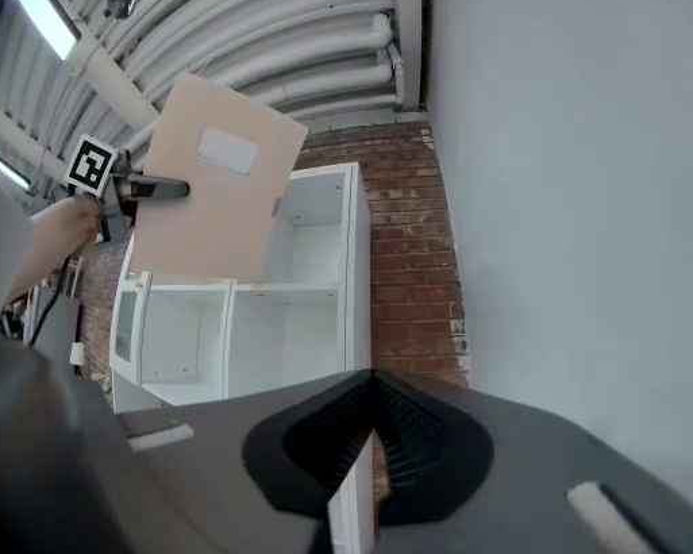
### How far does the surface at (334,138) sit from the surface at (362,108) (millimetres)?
279

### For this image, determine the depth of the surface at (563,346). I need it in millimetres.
168

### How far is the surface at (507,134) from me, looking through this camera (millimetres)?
251

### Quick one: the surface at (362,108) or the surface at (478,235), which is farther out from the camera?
surface at (362,108)

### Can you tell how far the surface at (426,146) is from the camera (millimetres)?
823

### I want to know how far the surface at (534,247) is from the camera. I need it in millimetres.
234

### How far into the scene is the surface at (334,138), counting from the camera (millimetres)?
976

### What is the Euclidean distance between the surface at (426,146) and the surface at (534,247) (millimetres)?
834

